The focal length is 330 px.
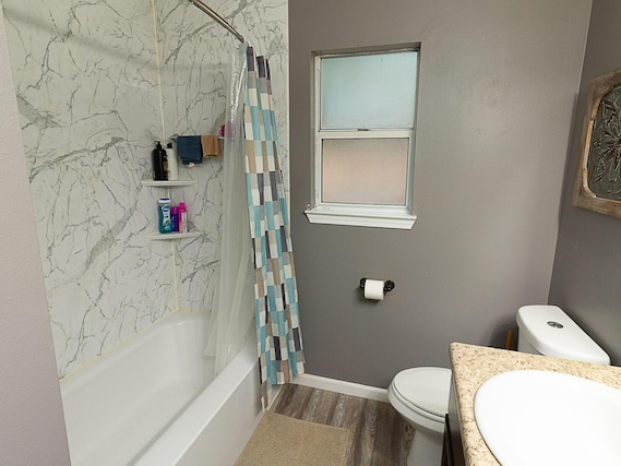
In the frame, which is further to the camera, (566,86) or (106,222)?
(106,222)

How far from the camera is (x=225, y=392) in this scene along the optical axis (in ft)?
4.89

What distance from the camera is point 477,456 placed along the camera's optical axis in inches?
25.0

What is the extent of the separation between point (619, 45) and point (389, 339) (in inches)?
63.8

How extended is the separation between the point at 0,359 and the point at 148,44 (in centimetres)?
191

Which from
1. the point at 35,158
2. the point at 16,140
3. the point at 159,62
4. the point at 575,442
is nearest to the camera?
the point at 16,140

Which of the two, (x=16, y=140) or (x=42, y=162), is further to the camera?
(x=42, y=162)

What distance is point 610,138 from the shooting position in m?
1.16

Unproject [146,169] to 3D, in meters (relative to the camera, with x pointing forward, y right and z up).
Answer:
(1.95, -0.95, 0.37)

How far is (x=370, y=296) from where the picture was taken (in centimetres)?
177

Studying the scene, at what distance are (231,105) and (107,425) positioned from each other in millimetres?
1676

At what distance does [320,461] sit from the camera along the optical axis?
1.60 m

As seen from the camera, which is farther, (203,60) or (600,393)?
(203,60)

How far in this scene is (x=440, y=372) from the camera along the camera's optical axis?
1.56 m

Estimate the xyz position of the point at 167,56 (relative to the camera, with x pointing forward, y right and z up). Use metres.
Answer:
(1.94, -0.83, 1.02)

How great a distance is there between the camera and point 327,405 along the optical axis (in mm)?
1960

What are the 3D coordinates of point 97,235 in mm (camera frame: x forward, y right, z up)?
(1686, -1064, -11)

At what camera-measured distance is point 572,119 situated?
143 cm

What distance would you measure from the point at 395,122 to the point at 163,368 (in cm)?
197

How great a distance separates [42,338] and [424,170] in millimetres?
1569

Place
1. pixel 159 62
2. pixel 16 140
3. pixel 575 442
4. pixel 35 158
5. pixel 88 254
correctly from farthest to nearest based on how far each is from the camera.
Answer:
pixel 159 62 → pixel 88 254 → pixel 35 158 → pixel 575 442 → pixel 16 140

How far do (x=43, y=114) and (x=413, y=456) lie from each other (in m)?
2.19

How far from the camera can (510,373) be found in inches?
34.1
